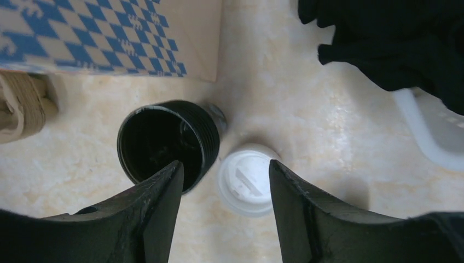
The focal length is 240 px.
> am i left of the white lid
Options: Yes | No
Yes
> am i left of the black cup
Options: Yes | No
No
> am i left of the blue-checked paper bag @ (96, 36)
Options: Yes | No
No
